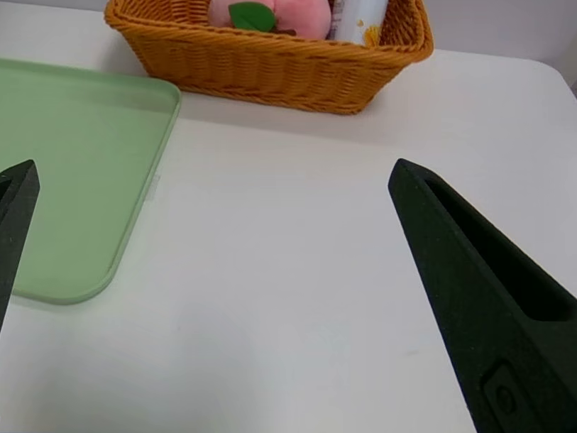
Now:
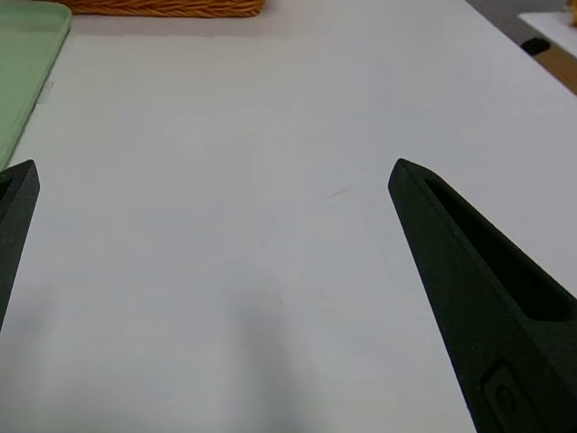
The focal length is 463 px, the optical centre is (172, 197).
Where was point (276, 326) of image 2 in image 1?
out of view
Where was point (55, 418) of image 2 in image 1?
out of view
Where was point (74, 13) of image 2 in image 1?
[184, 91]
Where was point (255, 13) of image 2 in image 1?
[358, 112]
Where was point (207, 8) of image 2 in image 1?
[310, 104]
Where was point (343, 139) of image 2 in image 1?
[422, 289]
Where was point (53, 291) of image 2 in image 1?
[147, 418]
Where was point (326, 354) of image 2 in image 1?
out of view
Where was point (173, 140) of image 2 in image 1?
[262, 266]
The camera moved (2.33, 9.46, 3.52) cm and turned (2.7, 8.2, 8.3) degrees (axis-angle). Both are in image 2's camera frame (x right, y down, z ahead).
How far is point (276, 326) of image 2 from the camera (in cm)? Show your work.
In image 1: out of view, so can't triangulate
Estimated depth ≈ 19.6 cm
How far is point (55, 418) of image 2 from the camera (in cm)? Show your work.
In image 1: out of view, so can't triangulate
Estimated depth ≈ 16.7 cm
